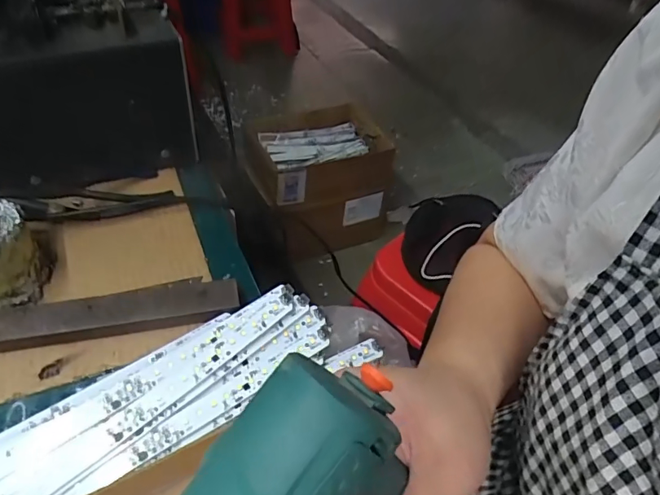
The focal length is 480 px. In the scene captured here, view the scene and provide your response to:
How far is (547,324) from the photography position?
359 mm

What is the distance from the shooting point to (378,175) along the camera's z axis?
1271 mm

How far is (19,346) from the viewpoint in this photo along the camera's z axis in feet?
1.14

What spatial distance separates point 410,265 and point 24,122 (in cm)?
56.2

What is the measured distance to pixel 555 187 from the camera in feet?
1.00

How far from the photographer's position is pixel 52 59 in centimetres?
39.1

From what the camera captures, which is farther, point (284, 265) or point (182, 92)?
point (284, 265)

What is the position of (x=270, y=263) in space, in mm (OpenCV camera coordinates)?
(-166, 44, 1342)

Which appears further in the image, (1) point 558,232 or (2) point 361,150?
(2) point 361,150

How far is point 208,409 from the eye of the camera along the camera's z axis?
0.32 metres

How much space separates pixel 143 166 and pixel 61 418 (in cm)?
25.6

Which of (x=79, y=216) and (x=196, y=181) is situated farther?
(x=196, y=181)

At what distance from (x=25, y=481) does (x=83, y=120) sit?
0.30 metres

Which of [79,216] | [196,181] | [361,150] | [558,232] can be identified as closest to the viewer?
[558,232]

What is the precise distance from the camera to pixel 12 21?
36.6 centimetres

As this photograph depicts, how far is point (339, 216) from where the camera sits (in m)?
1.32

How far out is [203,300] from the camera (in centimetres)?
37.5

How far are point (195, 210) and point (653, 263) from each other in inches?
14.94

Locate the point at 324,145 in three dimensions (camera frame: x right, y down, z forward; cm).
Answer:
(-1.4, -27.6, 130.9)

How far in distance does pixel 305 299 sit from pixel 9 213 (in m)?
0.23

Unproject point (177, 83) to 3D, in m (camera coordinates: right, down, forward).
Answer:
(-0.136, -0.147, 0.433)

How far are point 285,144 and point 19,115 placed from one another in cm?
91.2

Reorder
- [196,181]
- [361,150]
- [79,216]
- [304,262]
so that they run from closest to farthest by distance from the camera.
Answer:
[79,216]
[196,181]
[361,150]
[304,262]
